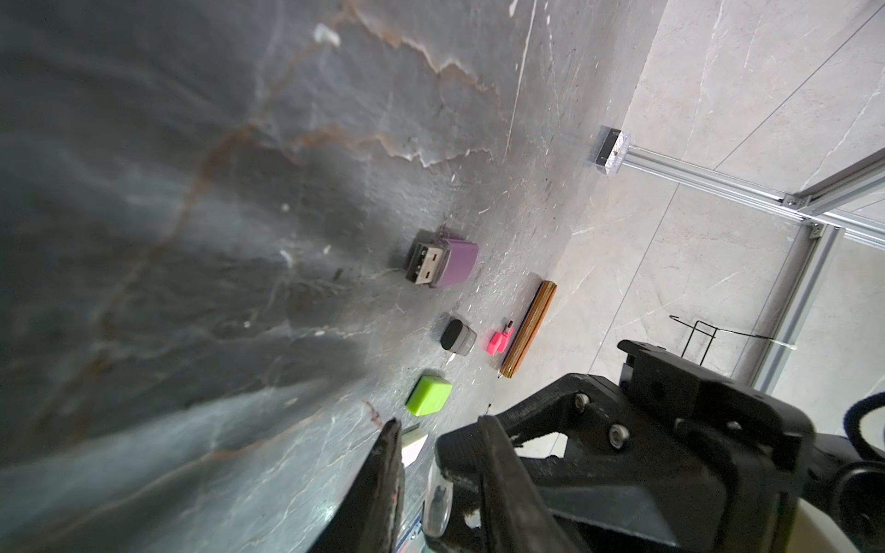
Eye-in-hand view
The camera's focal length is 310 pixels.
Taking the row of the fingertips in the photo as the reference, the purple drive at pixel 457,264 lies above it.
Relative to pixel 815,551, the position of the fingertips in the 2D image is higher.
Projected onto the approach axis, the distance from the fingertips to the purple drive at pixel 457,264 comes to 0.045 metres.
